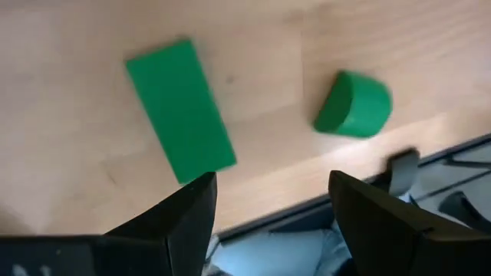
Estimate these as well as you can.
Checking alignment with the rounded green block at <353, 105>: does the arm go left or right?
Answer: Looks like right.
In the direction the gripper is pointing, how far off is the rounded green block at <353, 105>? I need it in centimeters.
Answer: The rounded green block at <353, 105>: 3.6 cm.
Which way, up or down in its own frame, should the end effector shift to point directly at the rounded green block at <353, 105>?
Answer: You'd move up.
